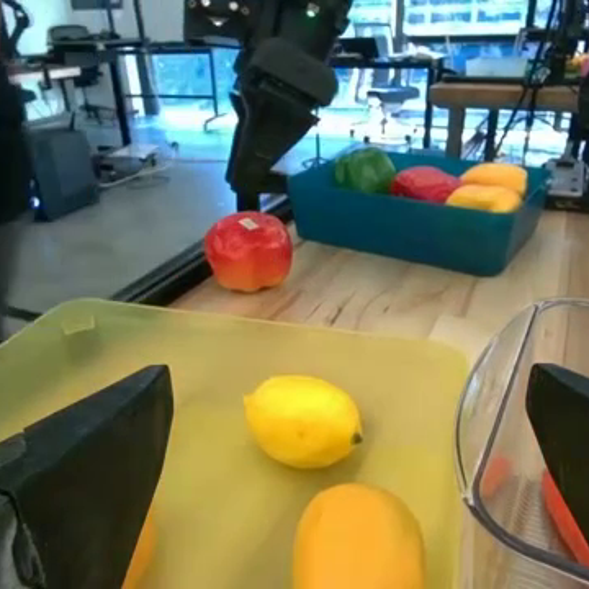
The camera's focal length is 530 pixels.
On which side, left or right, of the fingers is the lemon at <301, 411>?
The lemon at <301, 411>? left.
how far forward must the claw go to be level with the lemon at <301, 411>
0.142 m.
